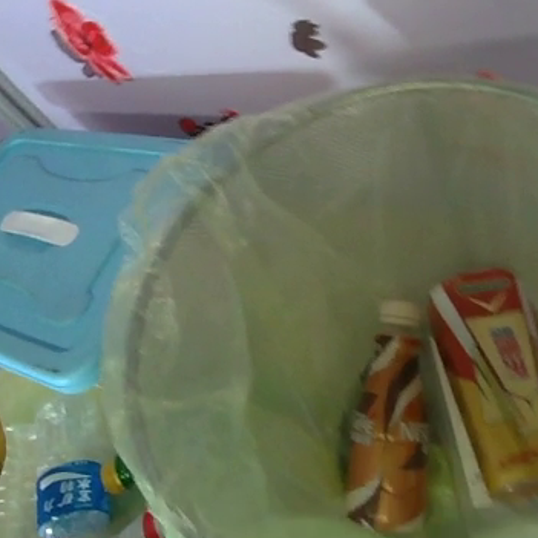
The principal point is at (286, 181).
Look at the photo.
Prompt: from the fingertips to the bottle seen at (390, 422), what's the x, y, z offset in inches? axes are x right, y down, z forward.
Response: (2.9, 5.5, 13.5)

